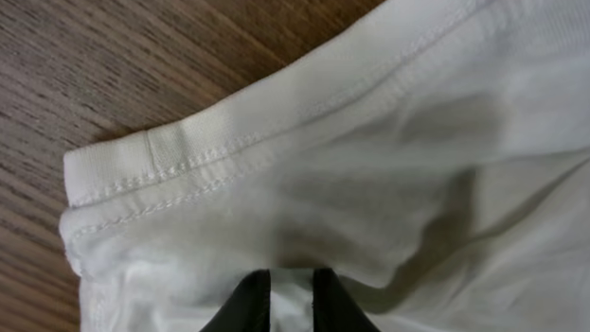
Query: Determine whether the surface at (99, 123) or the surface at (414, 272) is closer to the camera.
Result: The surface at (99, 123).
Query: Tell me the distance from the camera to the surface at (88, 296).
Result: About 8.9 centimeters.
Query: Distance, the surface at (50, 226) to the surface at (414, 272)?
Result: About 11.3 centimeters.
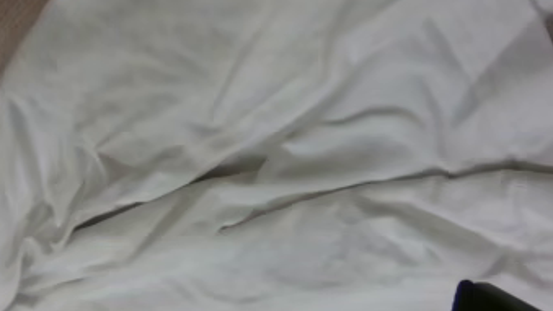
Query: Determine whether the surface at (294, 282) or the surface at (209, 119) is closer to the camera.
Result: The surface at (209, 119).
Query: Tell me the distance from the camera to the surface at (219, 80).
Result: About 19.5 centimeters.
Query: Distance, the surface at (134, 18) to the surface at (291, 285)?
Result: About 13.2 centimeters.
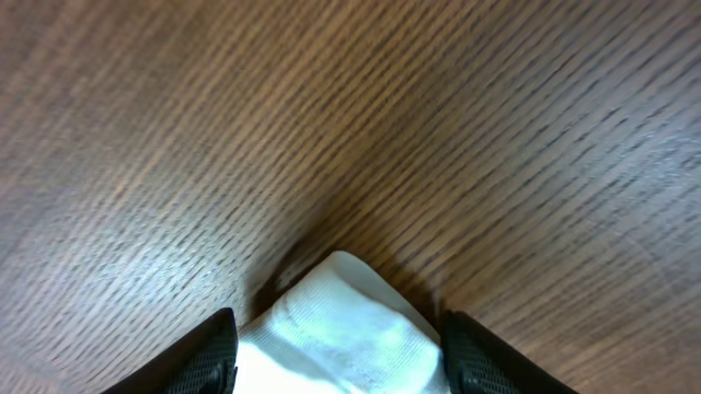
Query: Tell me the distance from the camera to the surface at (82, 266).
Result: About 10.4 centimeters.
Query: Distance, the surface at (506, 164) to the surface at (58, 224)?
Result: About 12.3 centimeters.
